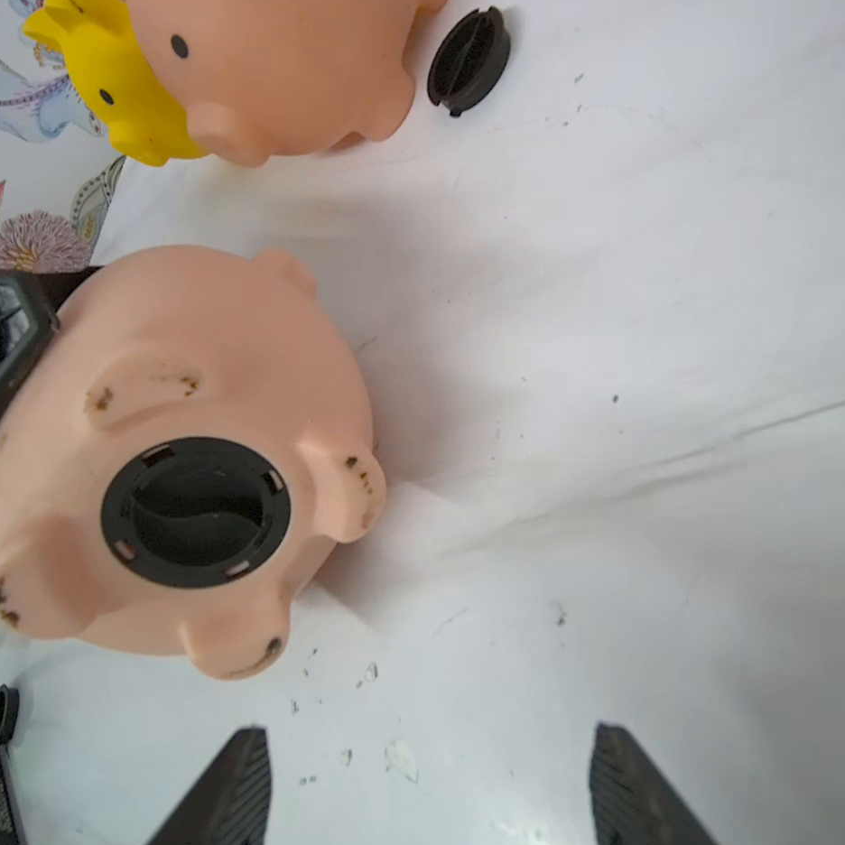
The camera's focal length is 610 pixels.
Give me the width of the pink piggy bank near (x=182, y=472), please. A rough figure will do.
About 9 cm.
